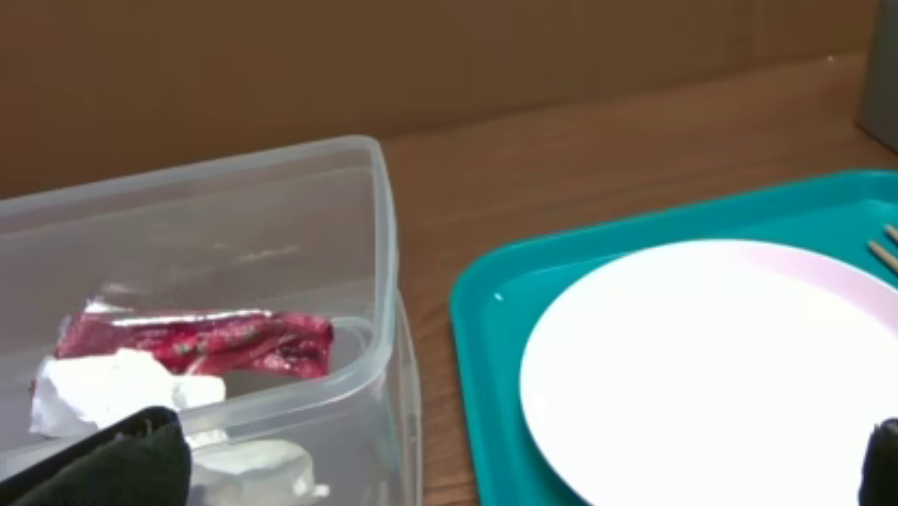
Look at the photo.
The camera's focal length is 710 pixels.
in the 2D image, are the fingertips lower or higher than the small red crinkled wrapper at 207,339 lower
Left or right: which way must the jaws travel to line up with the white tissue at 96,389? left
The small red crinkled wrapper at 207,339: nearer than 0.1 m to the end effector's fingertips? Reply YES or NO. NO
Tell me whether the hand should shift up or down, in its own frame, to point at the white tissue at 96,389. down
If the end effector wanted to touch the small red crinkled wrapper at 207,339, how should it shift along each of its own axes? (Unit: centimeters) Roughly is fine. 15 to the left, 13 down, 19 forward
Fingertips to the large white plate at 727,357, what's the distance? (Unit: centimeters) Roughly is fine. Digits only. 26
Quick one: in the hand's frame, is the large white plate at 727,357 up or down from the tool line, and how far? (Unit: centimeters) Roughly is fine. 14 down
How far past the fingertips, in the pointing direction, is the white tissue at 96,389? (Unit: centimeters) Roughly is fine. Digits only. 15
